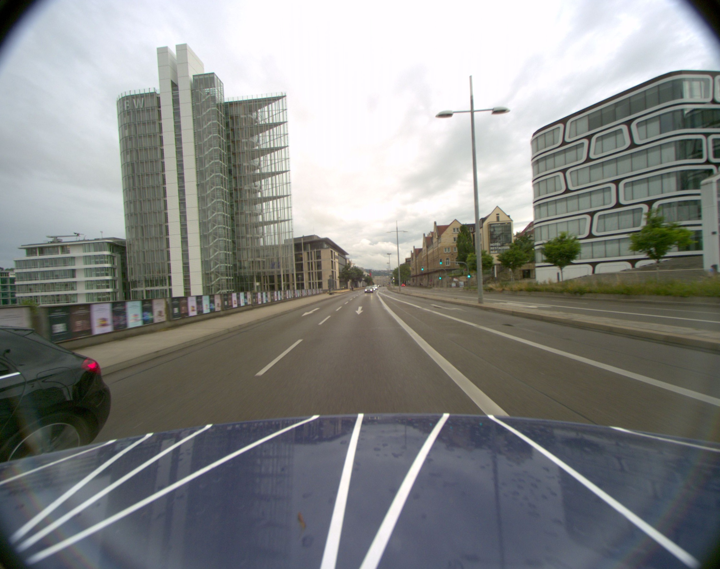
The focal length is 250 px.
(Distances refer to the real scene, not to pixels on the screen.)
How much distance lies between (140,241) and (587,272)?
103186mm

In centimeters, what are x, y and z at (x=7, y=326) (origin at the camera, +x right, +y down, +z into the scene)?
(-735, 82, 524)

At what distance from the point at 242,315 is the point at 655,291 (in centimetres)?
2627

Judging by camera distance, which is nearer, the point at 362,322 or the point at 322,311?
the point at 362,322

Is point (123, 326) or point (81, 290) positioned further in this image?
point (81, 290)

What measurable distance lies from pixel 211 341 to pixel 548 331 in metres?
11.1

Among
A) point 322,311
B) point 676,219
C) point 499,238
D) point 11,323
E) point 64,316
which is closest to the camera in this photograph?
point 11,323

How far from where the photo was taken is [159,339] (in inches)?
325

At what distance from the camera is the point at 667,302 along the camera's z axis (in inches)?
614

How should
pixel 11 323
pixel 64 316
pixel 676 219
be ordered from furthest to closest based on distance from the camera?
pixel 676 219, pixel 64 316, pixel 11 323

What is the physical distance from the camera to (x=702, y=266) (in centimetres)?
2241

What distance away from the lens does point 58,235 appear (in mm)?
77924

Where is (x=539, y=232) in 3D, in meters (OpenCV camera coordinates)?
(28.90, -8.87, 41.14)

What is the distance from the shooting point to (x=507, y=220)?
221 ft

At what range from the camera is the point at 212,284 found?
240 ft

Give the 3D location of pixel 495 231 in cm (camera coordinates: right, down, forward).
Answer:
(3612, -1522, 6836)

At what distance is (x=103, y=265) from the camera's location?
244ft

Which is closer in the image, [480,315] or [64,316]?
[64,316]

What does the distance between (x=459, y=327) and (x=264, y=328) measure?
25.8 feet

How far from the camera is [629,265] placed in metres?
32.7

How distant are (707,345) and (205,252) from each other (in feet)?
285

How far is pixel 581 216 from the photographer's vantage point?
36171 mm

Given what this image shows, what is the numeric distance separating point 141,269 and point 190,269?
16203 millimetres
